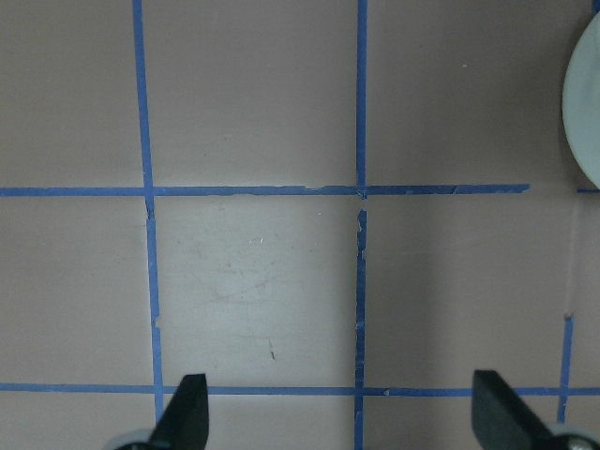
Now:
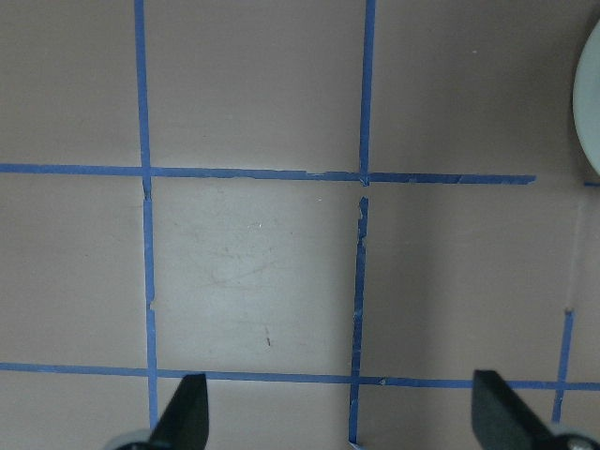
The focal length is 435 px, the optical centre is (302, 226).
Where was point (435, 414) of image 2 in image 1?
[440, 424]
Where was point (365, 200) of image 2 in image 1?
[363, 212]
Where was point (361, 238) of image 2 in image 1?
[361, 250]
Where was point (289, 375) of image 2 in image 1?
[293, 388]
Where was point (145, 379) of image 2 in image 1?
[152, 396]
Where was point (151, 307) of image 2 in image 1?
[156, 324]
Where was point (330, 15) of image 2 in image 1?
[323, 35]
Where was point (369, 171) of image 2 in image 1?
[367, 184]
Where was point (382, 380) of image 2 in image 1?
[386, 390]
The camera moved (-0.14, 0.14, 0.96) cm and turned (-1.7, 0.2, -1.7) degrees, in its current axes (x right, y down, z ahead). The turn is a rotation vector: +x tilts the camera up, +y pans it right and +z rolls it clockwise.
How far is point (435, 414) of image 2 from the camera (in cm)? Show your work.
Match in image 1: (440, 424)
Lens distortion: small
Corrected for the turn = (440, 424) rotated by (1.7, -0.2, 1.7) degrees = (431, 412)
Parallax in x = 431 - 435 = -4 px, too small to triangulate
Estimated depth ≈ 52.1 cm
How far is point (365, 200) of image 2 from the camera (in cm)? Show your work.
Match in image 1: (363, 212)
Lens distortion: small
Corrected for the turn = (363, 212) rotated by (1.7, -0.2, 1.7) degrees = (362, 201)
Parallax in x = 362 - 365 = -3 px, too small to triangulate
Estimated depth ≈ 47.9 cm
